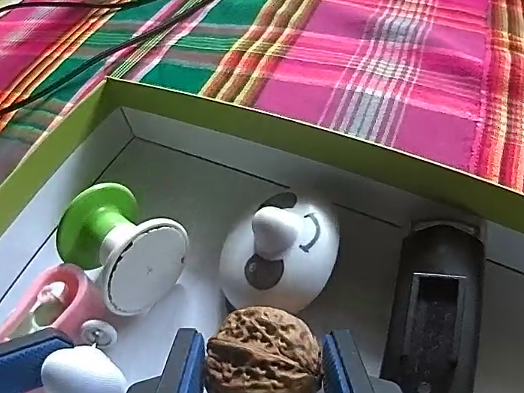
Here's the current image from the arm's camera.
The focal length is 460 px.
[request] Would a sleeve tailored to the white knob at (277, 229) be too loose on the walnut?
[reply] No.
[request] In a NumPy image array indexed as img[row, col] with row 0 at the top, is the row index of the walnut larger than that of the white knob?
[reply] Yes.
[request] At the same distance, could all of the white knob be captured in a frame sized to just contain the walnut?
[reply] Yes.
